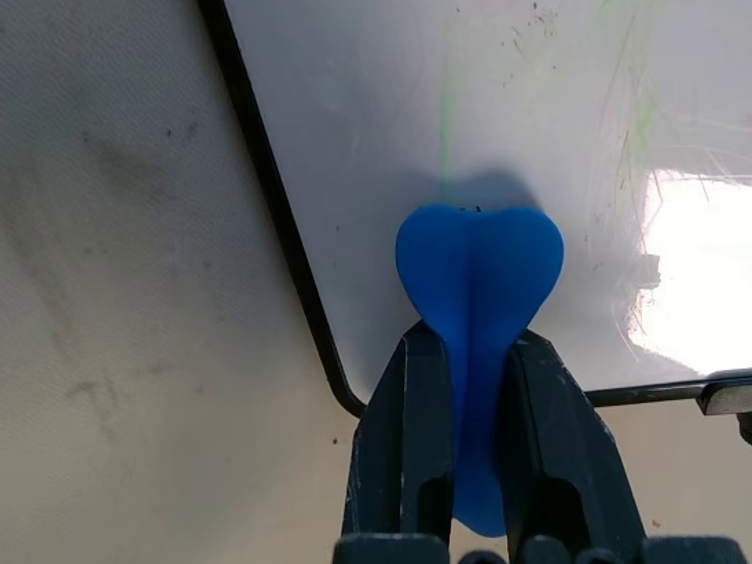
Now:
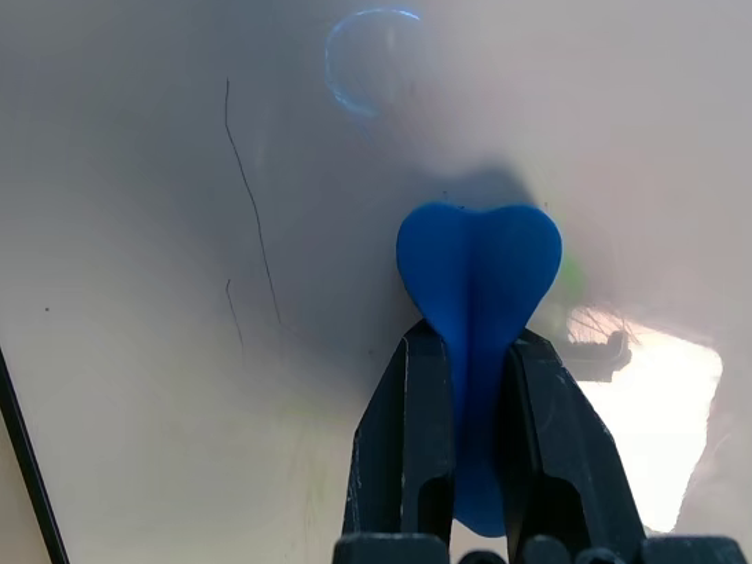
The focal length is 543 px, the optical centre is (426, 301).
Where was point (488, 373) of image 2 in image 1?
moved
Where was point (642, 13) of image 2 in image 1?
out of view
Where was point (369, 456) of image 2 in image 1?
on the gripper
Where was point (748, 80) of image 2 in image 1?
out of view
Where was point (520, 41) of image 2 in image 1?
out of view
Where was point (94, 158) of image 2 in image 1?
out of view
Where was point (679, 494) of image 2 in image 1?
out of view
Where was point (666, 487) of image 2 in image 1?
out of view
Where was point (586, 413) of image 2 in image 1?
on the gripper
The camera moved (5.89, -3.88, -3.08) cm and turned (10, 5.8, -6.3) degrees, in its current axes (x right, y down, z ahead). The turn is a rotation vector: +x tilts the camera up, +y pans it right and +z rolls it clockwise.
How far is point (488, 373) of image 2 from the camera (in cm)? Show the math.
Same point in image 1: it moved, so can't triangulate
Depth ~ 10.7 cm
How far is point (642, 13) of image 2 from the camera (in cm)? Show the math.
Same point in image 1: out of view, so can't triangulate
Depth ~ 10.9 cm
